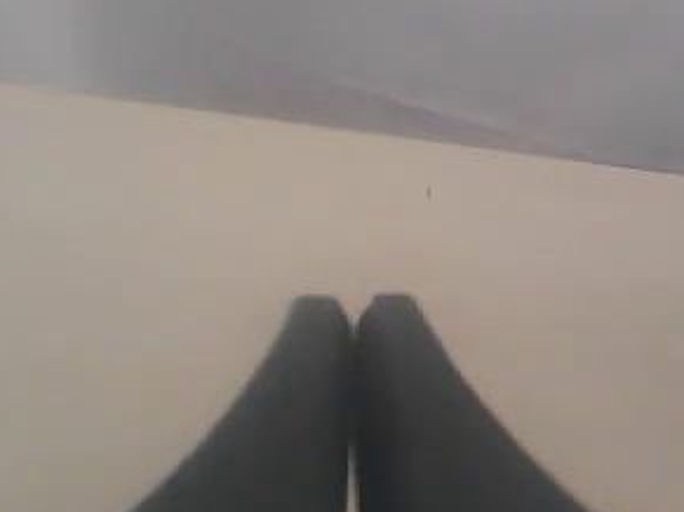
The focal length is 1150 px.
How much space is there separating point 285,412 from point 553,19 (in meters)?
0.878

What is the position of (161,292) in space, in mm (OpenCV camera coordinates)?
(-85, 16, 550)

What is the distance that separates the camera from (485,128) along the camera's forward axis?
978mm

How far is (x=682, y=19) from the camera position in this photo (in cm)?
94.5

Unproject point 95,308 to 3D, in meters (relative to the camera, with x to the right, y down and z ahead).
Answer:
(-0.110, 0.023, 0.527)

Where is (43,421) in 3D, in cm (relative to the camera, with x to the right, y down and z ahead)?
(-11.3, 6.2, 45.7)

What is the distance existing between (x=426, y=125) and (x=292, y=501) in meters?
0.900

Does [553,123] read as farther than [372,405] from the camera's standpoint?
Yes

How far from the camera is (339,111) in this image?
94.5 cm

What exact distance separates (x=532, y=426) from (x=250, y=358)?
0.128 m

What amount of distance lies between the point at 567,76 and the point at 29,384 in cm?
61.4

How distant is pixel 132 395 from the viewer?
48.2 centimetres

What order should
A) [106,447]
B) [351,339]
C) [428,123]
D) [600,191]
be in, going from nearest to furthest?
[351,339] → [106,447] → [600,191] → [428,123]

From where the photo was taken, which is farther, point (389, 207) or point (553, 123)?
point (553, 123)

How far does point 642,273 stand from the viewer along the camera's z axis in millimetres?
683

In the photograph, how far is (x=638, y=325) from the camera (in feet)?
2.056

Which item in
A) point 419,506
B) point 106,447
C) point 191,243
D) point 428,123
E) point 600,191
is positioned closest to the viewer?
point 419,506

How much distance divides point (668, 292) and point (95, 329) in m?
0.335

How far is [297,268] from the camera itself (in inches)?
23.56

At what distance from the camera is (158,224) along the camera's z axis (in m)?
0.607

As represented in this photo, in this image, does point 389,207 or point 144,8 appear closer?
point 389,207

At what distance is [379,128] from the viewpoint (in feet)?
3.151

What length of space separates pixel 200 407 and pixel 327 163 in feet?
0.885
